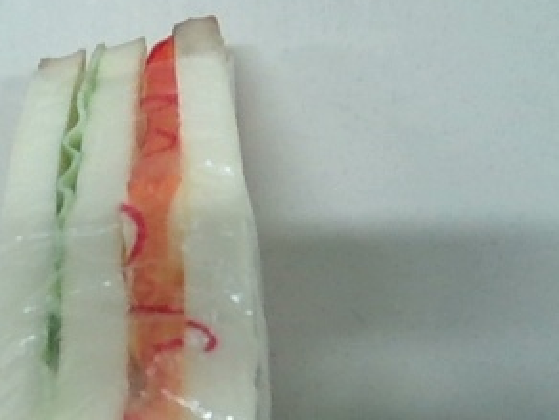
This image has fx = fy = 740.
Which is farther from the spot the photo was taken from, the spot at x=228, y=137 or the sandwich at x=129, y=373?
the spot at x=228, y=137
closer one? the spot at x=140, y=175 / the spot at x=418, y=37
the spot at x=140, y=175
The spot at x=244, y=217: less than 20 cm from camera?
yes
Can you tell me which is farther away, the spot at x=357, y=194 or the spot at x=236, y=317?
the spot at x=357, y=194
For this image, determine the depth of the spot at x=249, y=399.
approximately 12.3 cm
how far is the sandwich at x=129, y=373 from the spot at x=244, y=217 in real life
approximately 3.8 cm
